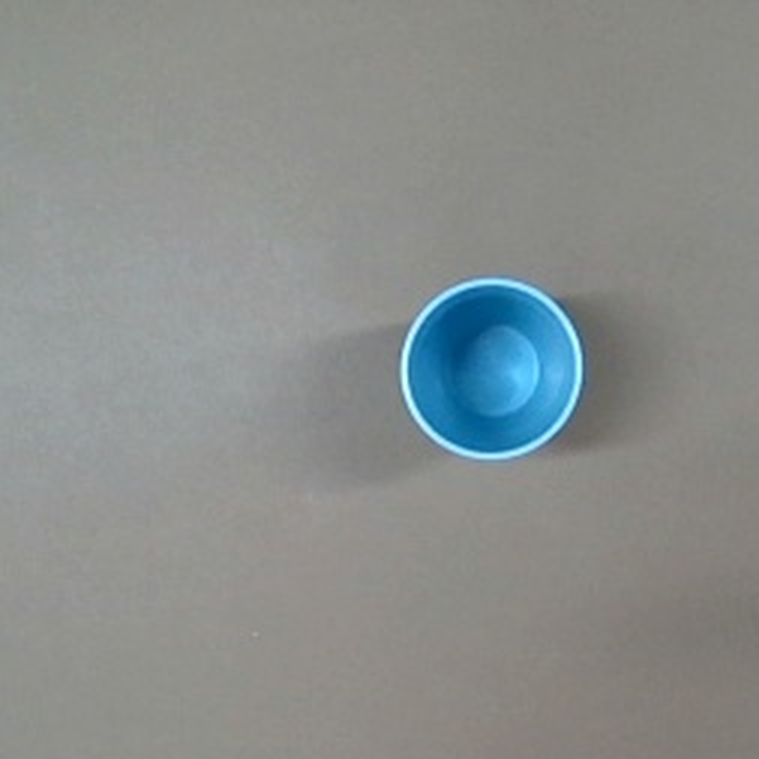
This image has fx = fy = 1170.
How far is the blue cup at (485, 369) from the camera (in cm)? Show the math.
Actual size: about 8.6 cm
Opposite edges: (400, 369), (583, 369)
Apparent size = 583 - 400 = 183 px
Depth = focal length * actual size / apparent size = 1170 * 8.6 / 183 = 55.0 cm
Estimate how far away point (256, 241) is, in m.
0.596
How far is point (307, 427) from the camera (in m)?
0.607
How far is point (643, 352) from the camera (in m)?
0.603
